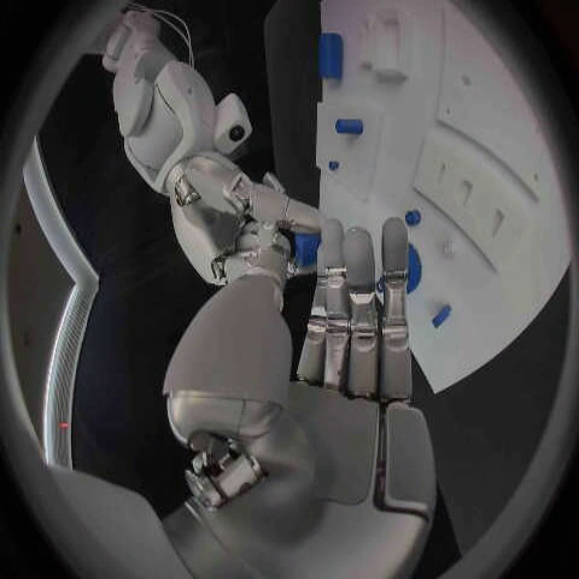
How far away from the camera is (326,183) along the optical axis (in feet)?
1.042

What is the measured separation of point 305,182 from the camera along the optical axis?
1.367ft

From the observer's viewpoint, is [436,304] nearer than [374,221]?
Yes

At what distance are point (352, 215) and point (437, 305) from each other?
0.598 feet

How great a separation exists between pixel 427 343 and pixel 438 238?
0.122m

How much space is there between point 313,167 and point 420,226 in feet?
0.923

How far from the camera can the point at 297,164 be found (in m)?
0.430

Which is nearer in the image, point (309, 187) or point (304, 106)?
point (304, 106)

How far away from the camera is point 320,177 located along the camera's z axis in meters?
0.339

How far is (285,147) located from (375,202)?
40.7cm

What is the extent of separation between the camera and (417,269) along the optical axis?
16.5 centimetres

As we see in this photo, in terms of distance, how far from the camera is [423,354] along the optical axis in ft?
0.635

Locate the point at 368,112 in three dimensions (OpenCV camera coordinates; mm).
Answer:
(92, -172, 145)

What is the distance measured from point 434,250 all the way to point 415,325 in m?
0.099

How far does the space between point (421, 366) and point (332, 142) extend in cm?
32.3

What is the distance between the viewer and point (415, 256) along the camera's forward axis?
16.4 cm

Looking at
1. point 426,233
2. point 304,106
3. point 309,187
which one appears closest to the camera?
point 426,233

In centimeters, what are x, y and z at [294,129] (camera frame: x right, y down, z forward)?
(0.6, -34.1, 36.5)

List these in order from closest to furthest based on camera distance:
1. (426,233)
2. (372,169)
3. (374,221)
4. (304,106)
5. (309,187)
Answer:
(426,233) → (372,169) → (374,221) → (304,106) → (309,187)

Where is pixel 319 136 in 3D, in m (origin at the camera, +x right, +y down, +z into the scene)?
(0.049, -0.226, 0.256)

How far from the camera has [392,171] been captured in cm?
16.1

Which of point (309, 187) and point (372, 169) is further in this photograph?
point (309, 187)

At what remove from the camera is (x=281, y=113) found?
15.81 inches
